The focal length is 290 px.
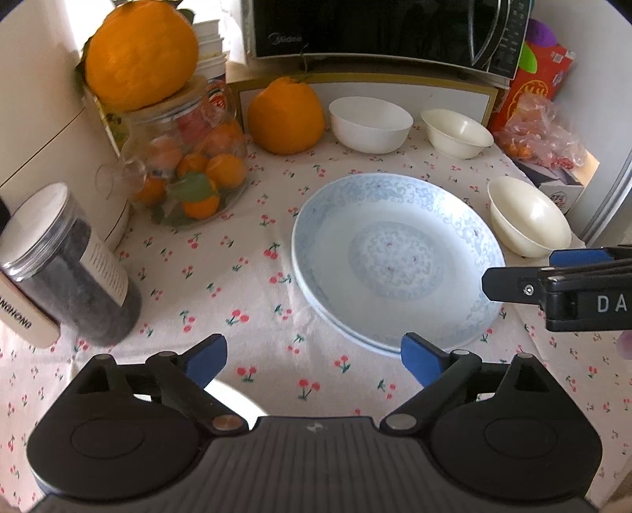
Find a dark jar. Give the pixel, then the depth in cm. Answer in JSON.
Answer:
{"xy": [71, 272], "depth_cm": 13.5}

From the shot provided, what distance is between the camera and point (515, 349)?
0.193 m

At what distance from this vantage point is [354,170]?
32.3 centimetres

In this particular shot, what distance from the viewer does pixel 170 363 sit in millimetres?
86

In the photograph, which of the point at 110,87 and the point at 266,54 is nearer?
the point at 110,87

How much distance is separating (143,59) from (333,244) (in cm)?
20.4

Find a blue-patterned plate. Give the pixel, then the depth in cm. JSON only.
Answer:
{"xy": [395, 257], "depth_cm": 23.0}

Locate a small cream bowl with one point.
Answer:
[456, 132]

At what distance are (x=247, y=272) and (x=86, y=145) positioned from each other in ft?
0.588

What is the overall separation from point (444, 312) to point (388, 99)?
35.5 cm

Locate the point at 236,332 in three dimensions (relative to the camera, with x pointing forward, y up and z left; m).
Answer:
(0.201, -0.046, 0.055)

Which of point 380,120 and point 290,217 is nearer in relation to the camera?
point 290,217

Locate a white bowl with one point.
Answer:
[369,124]

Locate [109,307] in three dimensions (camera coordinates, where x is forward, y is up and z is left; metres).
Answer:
(0.172, -0.029, 0.146)

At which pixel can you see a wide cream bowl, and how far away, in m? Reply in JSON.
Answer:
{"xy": [527, 217], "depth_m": 0.276}

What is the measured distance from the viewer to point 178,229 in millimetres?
257

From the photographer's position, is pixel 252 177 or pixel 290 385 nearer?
pixel 290 385

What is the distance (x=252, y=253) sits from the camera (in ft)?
0.796

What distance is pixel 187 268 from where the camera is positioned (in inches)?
9.19

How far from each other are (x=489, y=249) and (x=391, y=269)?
89 mm

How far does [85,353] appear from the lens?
0.182 meters

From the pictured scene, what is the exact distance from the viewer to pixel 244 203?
27.9cm
